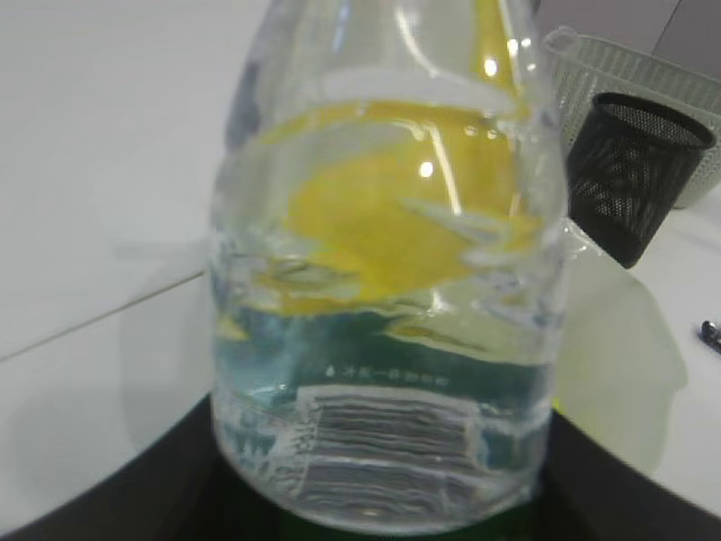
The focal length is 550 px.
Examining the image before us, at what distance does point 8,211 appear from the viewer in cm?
32.5

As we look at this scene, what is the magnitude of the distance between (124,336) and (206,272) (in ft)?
0.20

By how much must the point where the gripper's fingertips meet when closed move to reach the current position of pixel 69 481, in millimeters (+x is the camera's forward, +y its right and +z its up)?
(86, -110, -53)

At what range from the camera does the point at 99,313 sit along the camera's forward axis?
0.28 meters

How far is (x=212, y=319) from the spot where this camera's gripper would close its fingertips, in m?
0.17

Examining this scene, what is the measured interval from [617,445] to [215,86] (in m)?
0.45

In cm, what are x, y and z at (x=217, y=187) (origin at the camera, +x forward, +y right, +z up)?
(35.0, -9.1, 4.1)

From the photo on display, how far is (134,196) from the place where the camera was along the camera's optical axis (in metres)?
0.36

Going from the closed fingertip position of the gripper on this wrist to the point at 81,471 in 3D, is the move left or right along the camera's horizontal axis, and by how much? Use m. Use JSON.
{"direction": "left", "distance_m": 0.107}

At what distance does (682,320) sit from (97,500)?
1.281 feet

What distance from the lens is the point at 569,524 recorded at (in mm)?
69

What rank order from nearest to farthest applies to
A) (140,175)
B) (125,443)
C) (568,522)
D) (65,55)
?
1. (568,522)
2. (125,443)
3. (140,175)
4. (65,55)

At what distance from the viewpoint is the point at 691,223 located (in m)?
0.50

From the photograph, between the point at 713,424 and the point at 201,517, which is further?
the point at 713,424

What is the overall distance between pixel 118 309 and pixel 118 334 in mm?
18

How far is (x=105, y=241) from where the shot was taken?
1.052 feet

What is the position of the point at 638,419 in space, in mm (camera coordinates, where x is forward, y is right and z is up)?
(288, 142, -86)

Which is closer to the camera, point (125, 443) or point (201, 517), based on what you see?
point (201, 517)

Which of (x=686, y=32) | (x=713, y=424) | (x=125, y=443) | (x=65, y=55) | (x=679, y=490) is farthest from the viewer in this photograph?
(x=686, y=32)

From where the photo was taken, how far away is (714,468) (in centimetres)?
27.4

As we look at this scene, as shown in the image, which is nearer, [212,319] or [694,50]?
[212,319]

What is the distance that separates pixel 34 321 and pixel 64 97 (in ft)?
0.85

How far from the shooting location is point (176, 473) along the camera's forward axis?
7.5cm

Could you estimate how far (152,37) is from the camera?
609 mm

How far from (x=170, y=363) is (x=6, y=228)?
0.14 meters

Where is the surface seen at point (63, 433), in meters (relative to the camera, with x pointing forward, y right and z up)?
(0.221, -0.118, -0.072)

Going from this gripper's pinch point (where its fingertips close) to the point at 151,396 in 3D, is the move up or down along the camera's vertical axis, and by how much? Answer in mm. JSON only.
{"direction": "down", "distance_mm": 31}
